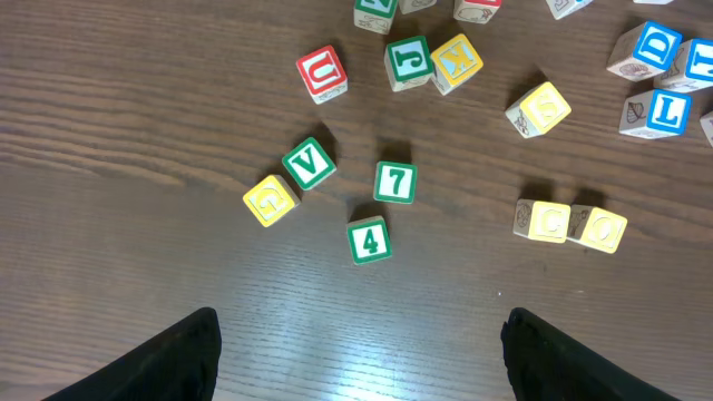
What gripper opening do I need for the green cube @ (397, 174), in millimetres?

Around 31 mm.

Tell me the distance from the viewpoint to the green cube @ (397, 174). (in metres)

Around 0.28 m.

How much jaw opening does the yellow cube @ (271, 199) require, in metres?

Around 0.03 m.

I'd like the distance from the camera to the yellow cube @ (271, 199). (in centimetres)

Around 28 cm.

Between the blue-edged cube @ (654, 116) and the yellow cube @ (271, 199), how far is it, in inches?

Around 12 in.

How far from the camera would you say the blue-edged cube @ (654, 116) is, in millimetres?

Around 275 mm.

